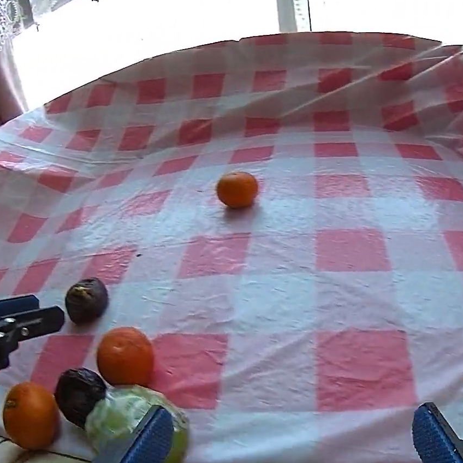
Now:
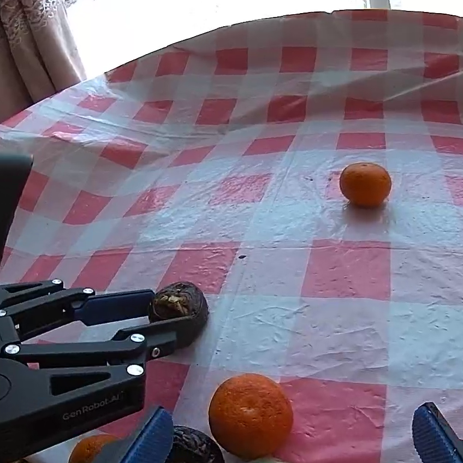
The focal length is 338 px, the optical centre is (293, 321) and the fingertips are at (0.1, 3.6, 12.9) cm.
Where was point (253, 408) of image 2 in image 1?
[121, 346]
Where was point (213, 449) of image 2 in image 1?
[99, 381]
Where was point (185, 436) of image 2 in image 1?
[80, 372]
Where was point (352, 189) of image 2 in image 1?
[225, 195]
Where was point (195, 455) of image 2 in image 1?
[86, 384]
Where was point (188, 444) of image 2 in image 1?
[81, 377]
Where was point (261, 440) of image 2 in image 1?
[126, 368]
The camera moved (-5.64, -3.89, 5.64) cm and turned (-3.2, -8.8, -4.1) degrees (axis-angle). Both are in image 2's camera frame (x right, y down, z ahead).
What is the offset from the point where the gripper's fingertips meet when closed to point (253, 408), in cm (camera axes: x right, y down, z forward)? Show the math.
Match in image 1: (121, 346)
Lens distortion: large, but it has little effect on this depth
Without the rotation = (121, 346) rotated by (3.2, 8.8, 4.1) degrees = (182, 316)
Disparity in y = 316 - 408 = -92 px
Pixels from centre = 316 - 321 = -5 px
Depth = (focal length · move down - pixels from centre · move ahead) / disparity = (338 · (-3.89) - (-5) · 5.64) / (-92) = (-1314.82 - (-28.2)) / (-92) = -1286.62 / (-92) = 14.0 cm
Right of the camera = (x - centre x) · depth / focal length = (253 - 293) · 14.0 / 338 = -1.7 cm
Down from the camera = (y - centre y) · depth / focal length = (408 - 321) · 14.0 / 338 = 3.6 cm
From the fingertips = (right, down, depth) - fingertips = (-1.7, 3.6, 14.0) - (0.1, 3.6, 12.9) = (-1.8, 0.0, 1.1) cm
Between the fingers? maybe
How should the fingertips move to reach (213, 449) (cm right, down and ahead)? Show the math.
Match in image 1: (99, 381)
Lens distortion: large, but it has little effect on this depth
Without the rotation = (99, 381) rotated by (3.2, 8.8, 4.1) degrees = (161, 347)
Disparity in y = 347 - 449 = -102 px
Pixels from centre = 347 - 321 = 26 px
Depth = (focal length · move down - pixels from centre · move ahead) / disparity = (338 · (-3.89) - 26 · 5.64) / (-102) = (-1314.82 - 146.64) / (-102) = -1461.46 / (-102) = 14.3 cm
Right of the camera ≈ -3.7 cm
Down from the camera ≈ 5.9 cm
From the fingertips = (right, down, depth) - fingertips = (-3.7, 5.9, 14.3) - (0.1, 3.6, 12.9) = (-3.8, 2.3, 1.4) cm
Between the fingers? no
